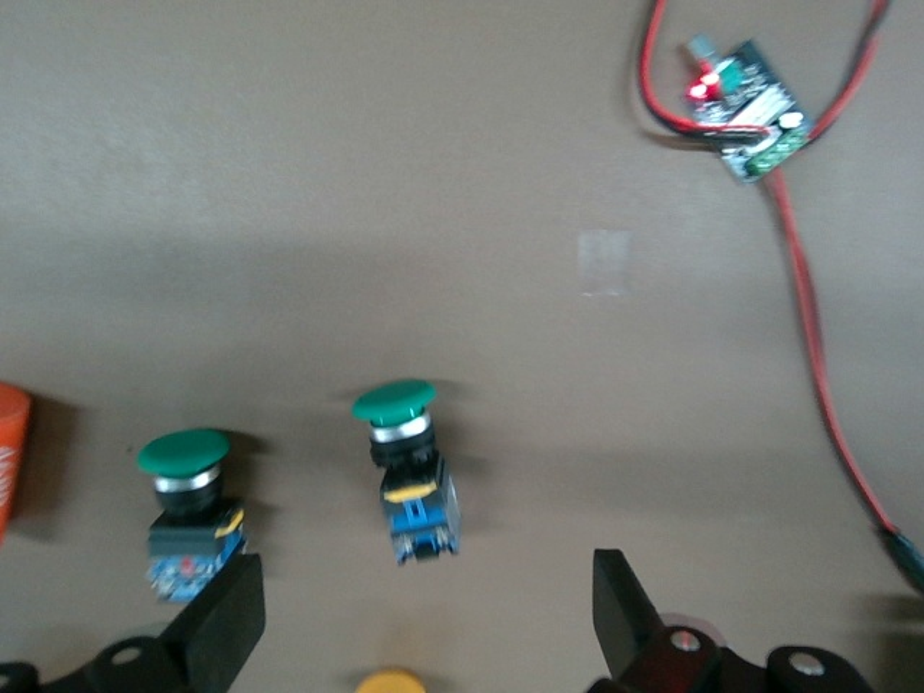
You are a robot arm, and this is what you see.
Query: Would the gripper's fingertips need to travel more than 0.5 metres in a straight line to reach the small circuit board @ (751, 104)?
(a) Yes
(b) No
Result: (b)
Query: which way should the gripper go, right or left, to give the orange cylinder @ (7, 456) more room?
(a) left
(b) right
Result: (b)
Query: To head to the orange cylinder @ (7, 456), should the small circuit board @ (751, 104) move down or up in the image?
(a) up
(b) down
Result: (b)
